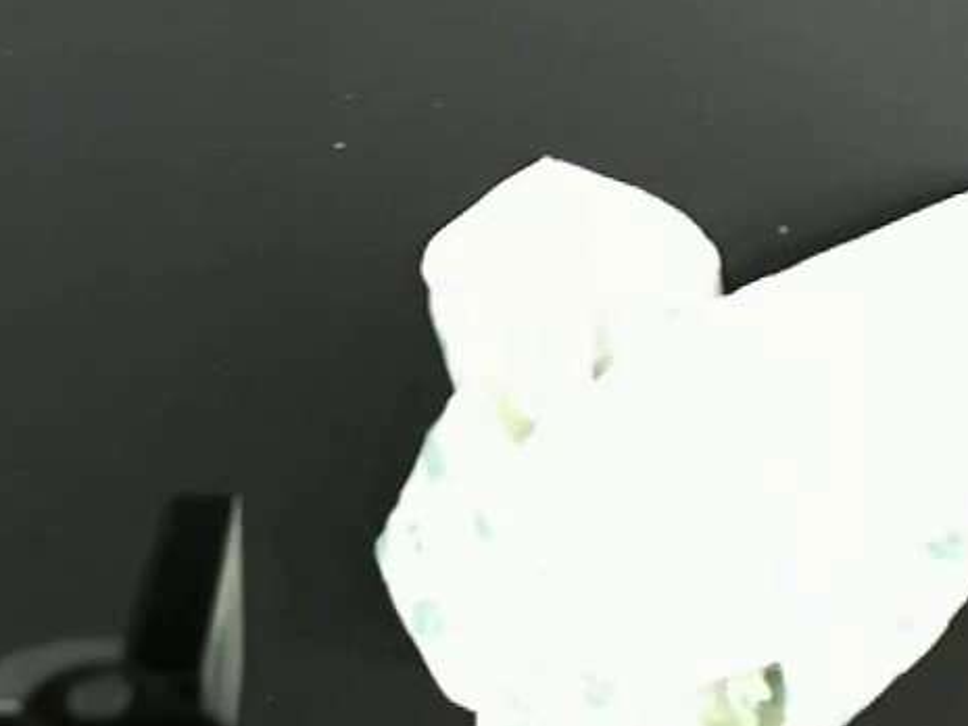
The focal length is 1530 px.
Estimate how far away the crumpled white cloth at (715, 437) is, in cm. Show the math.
Physical span ≈ 17.0 cm
Edge pixels: (460, 217), (943, 633)
Span in the image = √((943 − 460)² + (633 − 217)²) = 637 px
Depth = focal length × physical span ÷ span in the image = 1530 × 17.0 ÷ 637 = 40.8 cm
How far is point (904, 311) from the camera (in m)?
0.390
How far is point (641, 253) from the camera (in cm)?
40.7
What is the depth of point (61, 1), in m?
0.407
